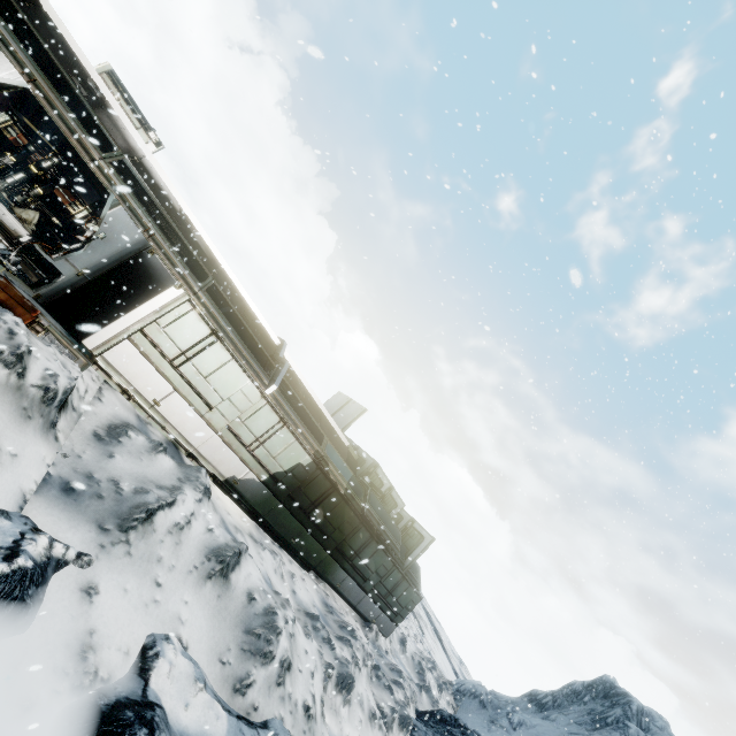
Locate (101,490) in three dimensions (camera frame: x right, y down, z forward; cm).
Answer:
(-468, 215, 647)

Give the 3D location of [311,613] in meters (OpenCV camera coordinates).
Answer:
(-1.71, 7.37, 11.04)

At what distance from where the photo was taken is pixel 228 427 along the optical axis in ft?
37.2

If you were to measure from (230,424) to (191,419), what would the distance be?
1.14 metres

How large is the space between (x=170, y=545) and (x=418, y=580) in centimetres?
1585

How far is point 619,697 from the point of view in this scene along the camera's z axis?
27469 mm

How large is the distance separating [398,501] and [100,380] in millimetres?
14400

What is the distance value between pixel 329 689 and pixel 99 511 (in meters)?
7.63

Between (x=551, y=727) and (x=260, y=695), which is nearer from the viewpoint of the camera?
(x=260, y=695)

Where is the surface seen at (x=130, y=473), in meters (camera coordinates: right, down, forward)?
(-4.75, 2.11, 7.36)

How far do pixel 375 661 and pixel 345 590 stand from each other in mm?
2808

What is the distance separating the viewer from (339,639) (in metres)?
11.4

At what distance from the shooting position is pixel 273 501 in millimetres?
12836

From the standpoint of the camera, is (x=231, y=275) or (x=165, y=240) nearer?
(x=165, y=240)

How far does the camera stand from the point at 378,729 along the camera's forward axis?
11000 millimetres

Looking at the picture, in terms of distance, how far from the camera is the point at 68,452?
6.62 meters

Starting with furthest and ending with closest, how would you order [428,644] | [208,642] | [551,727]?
[428,644], [551,727], [208,642]

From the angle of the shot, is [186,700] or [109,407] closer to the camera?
[186,700]

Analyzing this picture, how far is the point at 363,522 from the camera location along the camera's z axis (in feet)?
50.4

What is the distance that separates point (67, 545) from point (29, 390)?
260cm

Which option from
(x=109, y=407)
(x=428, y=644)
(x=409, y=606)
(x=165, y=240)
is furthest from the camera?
(x=428, y=644)

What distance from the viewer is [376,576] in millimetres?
16594

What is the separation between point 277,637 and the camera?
25.6 ft
